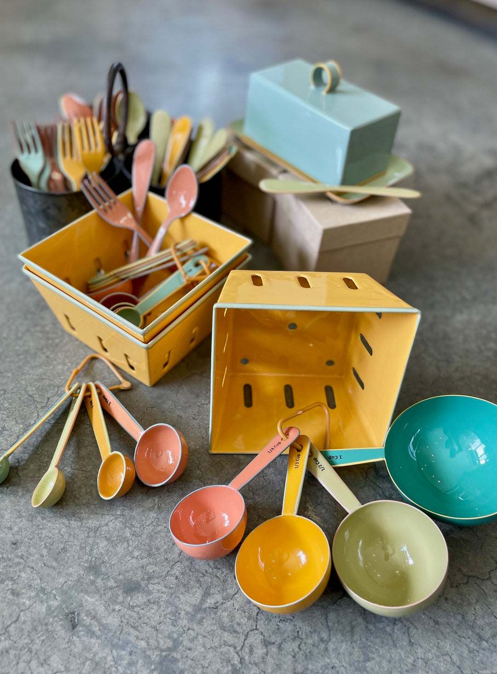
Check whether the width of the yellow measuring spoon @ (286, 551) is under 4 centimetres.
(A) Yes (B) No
B
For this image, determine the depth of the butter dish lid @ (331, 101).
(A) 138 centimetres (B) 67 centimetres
B
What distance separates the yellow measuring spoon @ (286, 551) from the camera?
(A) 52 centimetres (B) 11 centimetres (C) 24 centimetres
A
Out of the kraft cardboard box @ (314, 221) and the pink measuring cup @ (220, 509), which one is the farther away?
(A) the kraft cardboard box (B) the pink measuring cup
A
